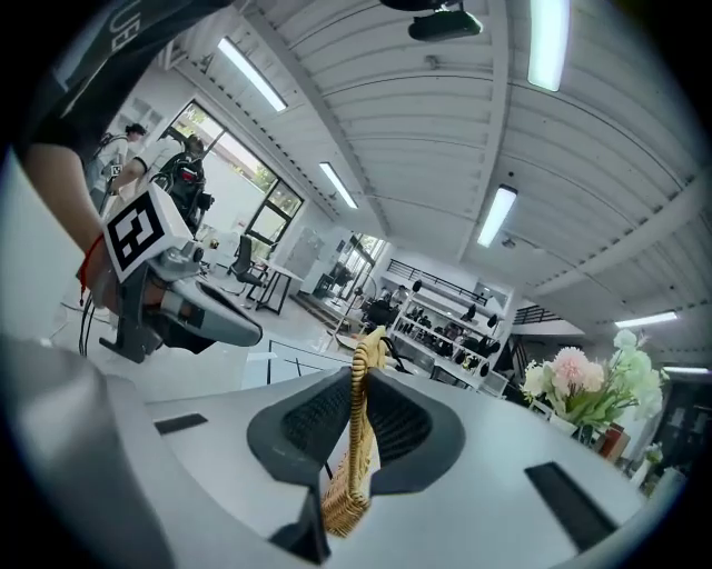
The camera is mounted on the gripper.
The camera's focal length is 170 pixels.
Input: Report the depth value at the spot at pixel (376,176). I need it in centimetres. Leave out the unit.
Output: 257.0
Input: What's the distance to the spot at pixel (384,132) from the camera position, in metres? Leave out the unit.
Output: 1.669
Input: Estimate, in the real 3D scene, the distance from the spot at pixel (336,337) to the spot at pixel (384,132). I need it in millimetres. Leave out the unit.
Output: 2665
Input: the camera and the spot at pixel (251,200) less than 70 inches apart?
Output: no
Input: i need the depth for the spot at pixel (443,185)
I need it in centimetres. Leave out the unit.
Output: 202.5
